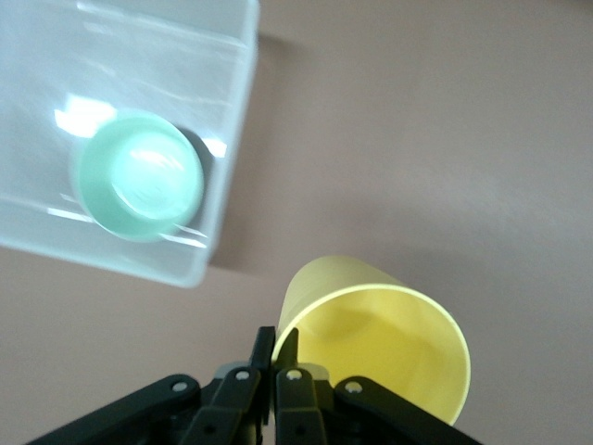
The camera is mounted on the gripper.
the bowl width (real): 0.126m
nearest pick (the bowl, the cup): The cup
